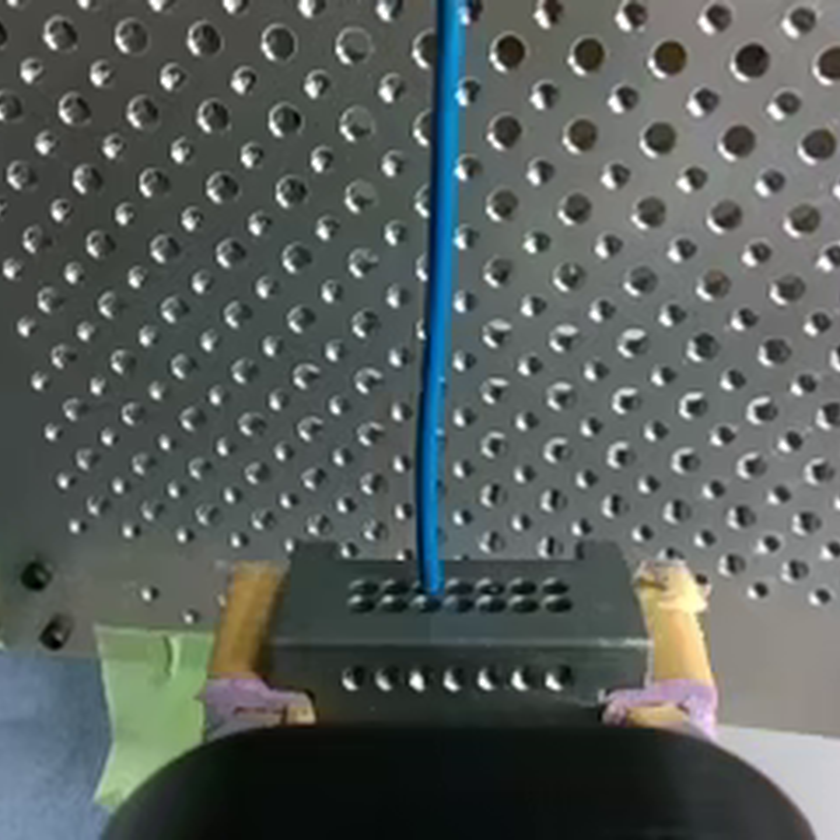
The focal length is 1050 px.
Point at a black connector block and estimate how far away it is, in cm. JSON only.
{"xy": [456, 628], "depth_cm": 10.7}
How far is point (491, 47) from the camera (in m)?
0.27
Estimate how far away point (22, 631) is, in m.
0.41
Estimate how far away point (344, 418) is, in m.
0.34
